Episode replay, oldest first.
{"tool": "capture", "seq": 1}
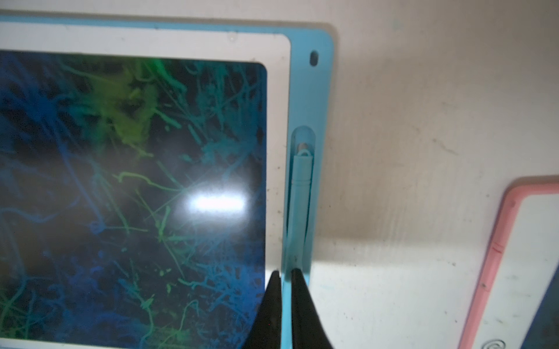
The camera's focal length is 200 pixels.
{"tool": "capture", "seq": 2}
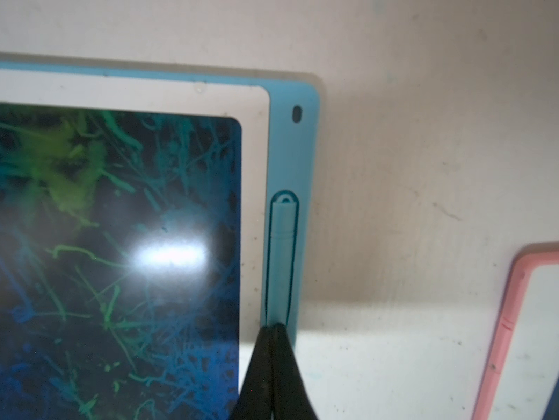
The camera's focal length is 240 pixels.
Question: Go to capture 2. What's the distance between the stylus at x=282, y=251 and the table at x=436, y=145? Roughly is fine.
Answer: Around 6 cm

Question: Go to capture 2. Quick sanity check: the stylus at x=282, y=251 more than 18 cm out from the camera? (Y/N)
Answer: N

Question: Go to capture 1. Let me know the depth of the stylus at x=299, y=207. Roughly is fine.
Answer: Around 9 cm

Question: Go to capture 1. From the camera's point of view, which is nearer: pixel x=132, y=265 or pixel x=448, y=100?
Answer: Pixel x=448, y=100

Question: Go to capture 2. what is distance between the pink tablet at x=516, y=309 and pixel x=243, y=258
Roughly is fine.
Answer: Around 12 cm

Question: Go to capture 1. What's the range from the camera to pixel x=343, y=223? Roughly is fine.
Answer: Around 10 cm

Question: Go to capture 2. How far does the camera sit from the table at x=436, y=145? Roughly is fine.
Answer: Around 9 cm

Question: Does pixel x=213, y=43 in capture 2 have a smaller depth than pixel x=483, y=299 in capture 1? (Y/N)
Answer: Y

